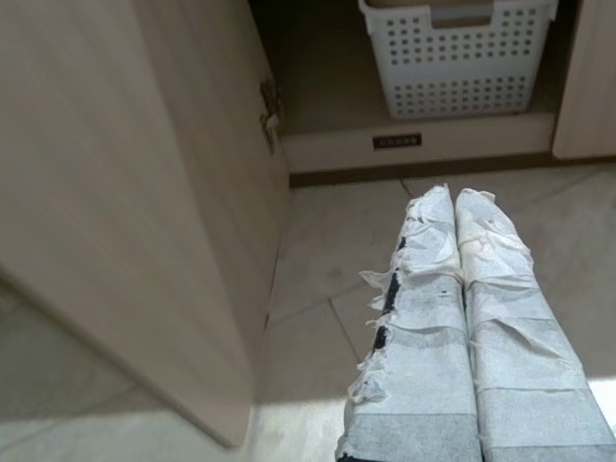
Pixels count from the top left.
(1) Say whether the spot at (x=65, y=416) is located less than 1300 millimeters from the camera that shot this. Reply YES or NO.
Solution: YES.
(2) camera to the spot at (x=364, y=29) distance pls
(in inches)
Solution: Approx. 40 inches.
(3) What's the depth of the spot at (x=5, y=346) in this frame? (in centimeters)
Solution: Approx. 90 centimeters.
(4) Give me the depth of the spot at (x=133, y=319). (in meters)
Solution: Approx. 0.48 meters.
